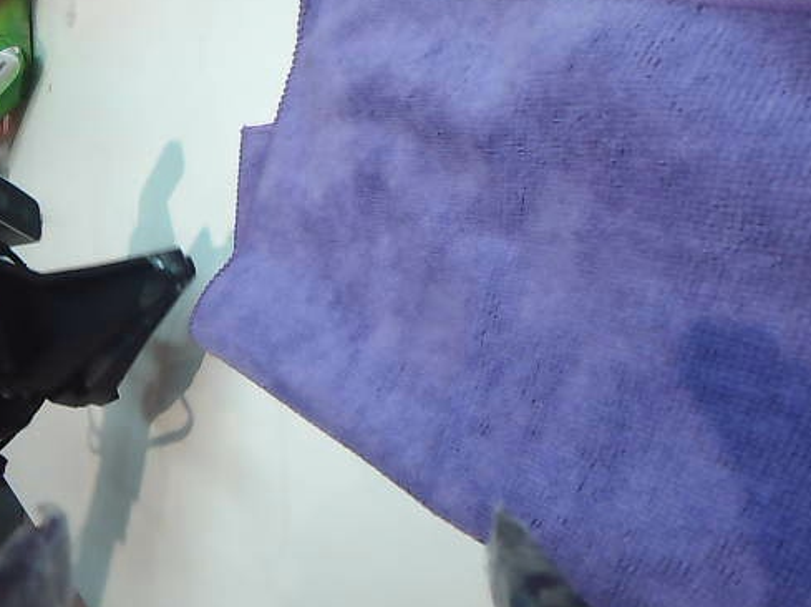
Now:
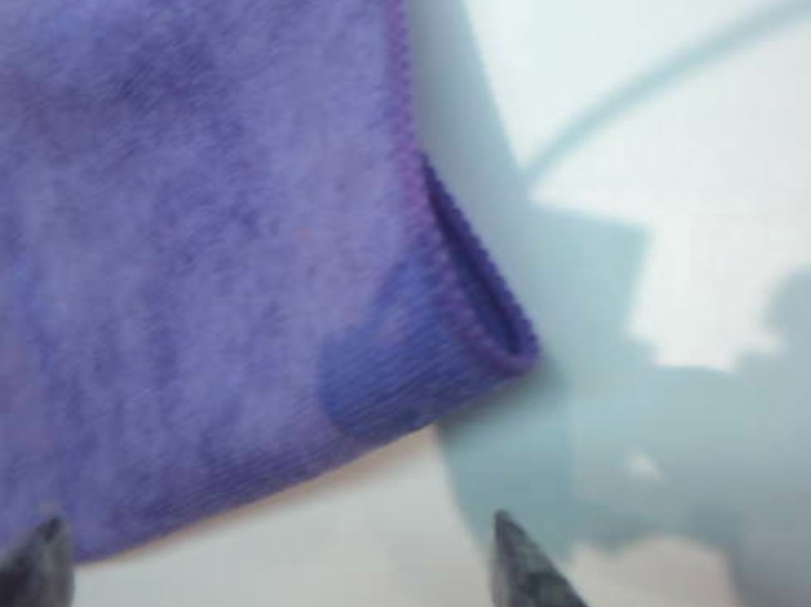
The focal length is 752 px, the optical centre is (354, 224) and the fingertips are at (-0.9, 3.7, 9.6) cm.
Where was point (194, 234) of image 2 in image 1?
[725, 388]
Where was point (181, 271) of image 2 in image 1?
[682, 399]
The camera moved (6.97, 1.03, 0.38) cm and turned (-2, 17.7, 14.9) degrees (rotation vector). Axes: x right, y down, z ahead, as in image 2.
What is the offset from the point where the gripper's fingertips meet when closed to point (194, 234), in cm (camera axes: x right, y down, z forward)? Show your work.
Match in image 1: (725, 388)
Lens distortion: small
Without the rotation = (725, 388) rotated by (2, -17.7, -14.9) degrees = (491, 284)
Disparity in x = 491 - 194 = 297 px
Pixels from centre = 491 - 354 = 137 px
Depth = (focal length * move right - pixels from centre * move ahead) / disparity = (752 * 6.97 - 137 * 0.38) / 297 = (5241.44 - 52.06) / 297 = 5189.38 / 297 = 17.5 cm
Right of the camera = (x - centre x) * depth / focal length = (194 - 354) * 17.5 / 752 = -3.7 cm
Down from the camera = (y - centre y) * depth / focal length = (234 - 224) * 17.5 / 752 = 0.2 cm
Offset = (right, down, depth) - fingertips = (-3.7, 0.2, 17.5) - (-0.9, 3.7, 9.6) = (-2.8, -3.5, 7.9) cm
Between the fingers? no
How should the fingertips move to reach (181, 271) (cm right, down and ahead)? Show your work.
Match in image 1: (682, 399)
Lens distortion: small
Without the rotation = (682, 399) rotated by (2, -17.7, -14.9) degrees = (459, 305)
Disparity in x = 459 - 181 = 278 px
Pixels from centre = 459 - 354 = 105 px
Depth = (focal length * move right - pixels from centre * move ahead) / disparity = (752 * 6.97 - 105 * 0.38) / 278 = (5241.44 - 39.9) / 278 = 5201.54 / 278 = 18.7 cm
Right of the camera = (x - centre x) * depth / focal length = (181 - 354) * 18.7 / 752 = -4.3 cm
Down from the camera = (y - centre y) * depth / focal length = (271 - 224) * 18.7 / 752 = 1.2 cm
Offset = (right, down, depth) - fingertips = (-4.3, 1.2, 18.7) - (-0.9, 3.7, 9.6) = (-3.4, -2.5, 9.1) cm
Between the fingers? no
